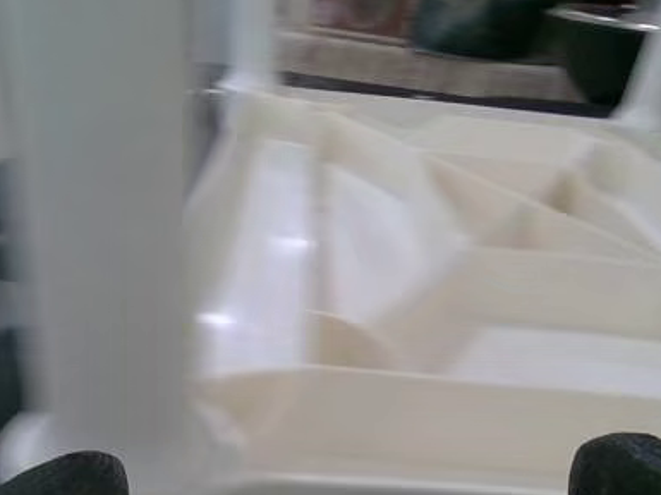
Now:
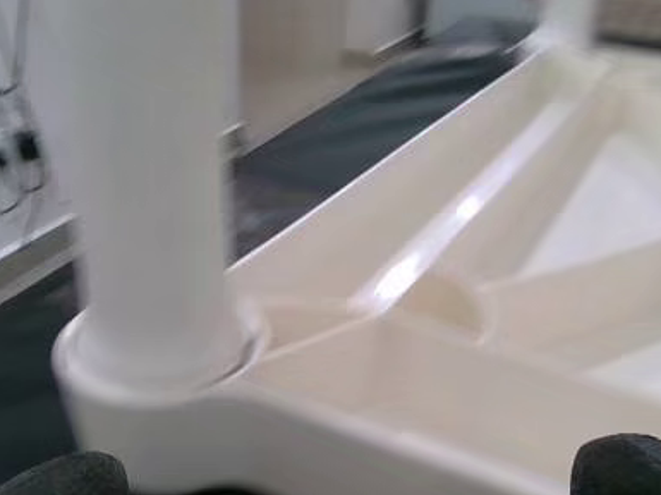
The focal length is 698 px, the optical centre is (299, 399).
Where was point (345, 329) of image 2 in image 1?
moved
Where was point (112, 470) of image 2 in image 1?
on the gripper
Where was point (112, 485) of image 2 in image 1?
on the gripper
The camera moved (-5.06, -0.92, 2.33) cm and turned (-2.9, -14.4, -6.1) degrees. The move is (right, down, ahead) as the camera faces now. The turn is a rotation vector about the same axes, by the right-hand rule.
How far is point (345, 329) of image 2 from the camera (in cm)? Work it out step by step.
In image 1: it moved, so can't triangulate
Estimated depth ≈ 18.1 cm
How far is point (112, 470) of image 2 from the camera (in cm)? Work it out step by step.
In image 1: it moves with the camera, so can't triangulate
Estimated depth ≈ 9.8 cm
